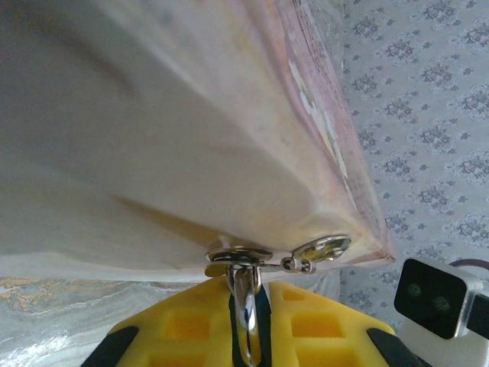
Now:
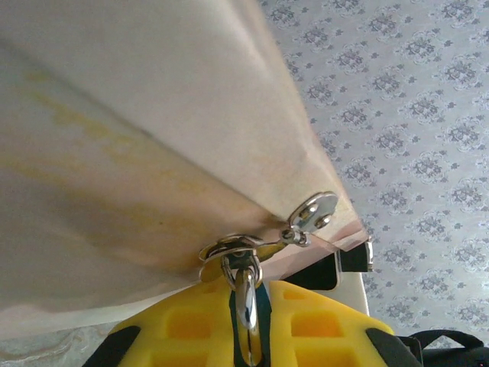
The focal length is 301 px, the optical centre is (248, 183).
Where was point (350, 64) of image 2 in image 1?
[481, 41]
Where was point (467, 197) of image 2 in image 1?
out of view
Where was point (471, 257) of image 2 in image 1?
out of view
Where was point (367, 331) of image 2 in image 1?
on the gripper
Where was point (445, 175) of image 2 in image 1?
out of view
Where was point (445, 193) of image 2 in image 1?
out of view
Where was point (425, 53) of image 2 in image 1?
out of view
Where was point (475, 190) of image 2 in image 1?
out of view
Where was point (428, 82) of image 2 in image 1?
out of view
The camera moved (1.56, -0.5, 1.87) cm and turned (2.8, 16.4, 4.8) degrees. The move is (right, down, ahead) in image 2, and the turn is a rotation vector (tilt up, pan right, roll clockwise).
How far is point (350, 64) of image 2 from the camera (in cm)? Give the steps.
In image 1: (481, 41)
Lens distortion: small
Without the rotation = (481, 41) rotated by (-2.8, -16.4, -4.8) degrees = (353, 65)
Shift in x = 353 - 350 = 3 px, too small to triangulate
Depth ≈ 61.0 cm
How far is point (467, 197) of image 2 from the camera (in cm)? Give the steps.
In image 1: out of view, so can't triangulate
Depth ≈ 56.8 cm
